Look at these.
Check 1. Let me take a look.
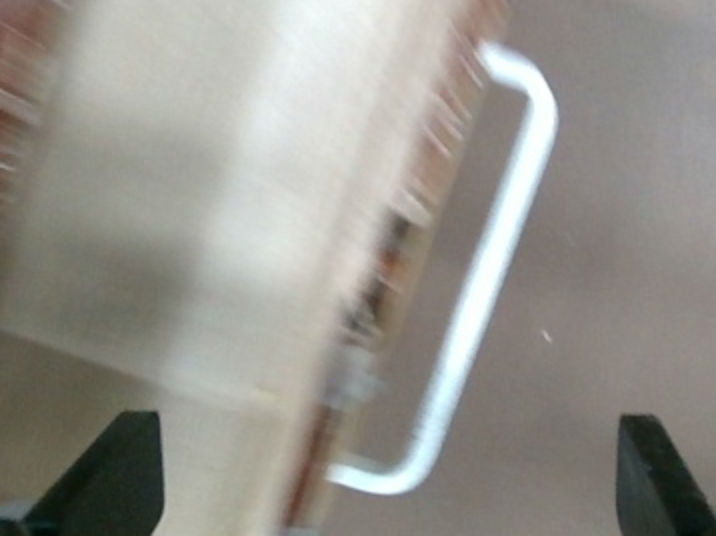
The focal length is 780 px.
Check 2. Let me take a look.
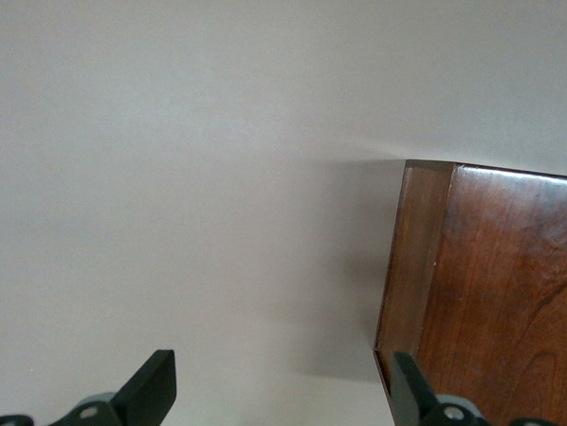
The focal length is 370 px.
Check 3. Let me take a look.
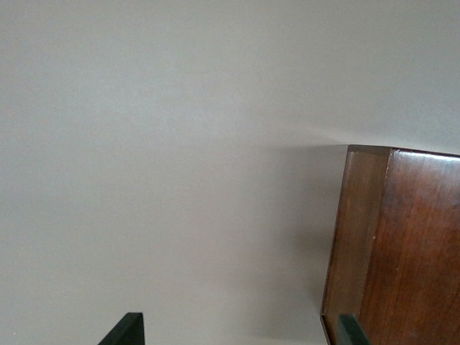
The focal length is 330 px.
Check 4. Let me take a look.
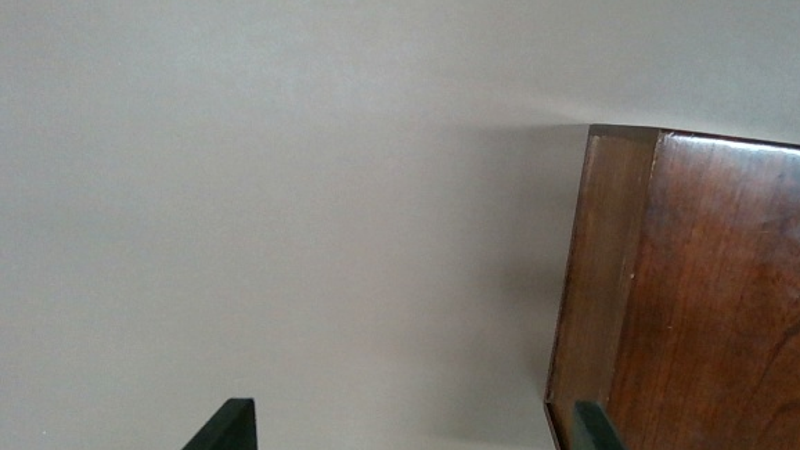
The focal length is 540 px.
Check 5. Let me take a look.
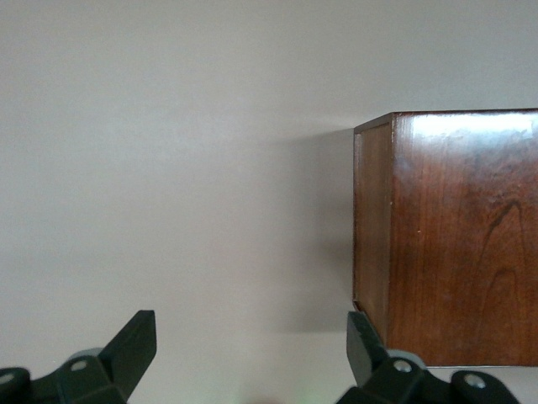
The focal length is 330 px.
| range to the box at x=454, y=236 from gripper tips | 35.5 centimetres |
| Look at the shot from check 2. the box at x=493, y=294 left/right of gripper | right |
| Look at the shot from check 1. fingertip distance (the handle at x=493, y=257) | 26.4 centimetres |
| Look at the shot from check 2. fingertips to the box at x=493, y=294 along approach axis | 25.3 centimetres |
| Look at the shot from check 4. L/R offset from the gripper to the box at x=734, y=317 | right 23.5 centimetres |
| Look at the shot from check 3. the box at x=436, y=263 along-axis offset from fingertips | 25.3 centimetres |
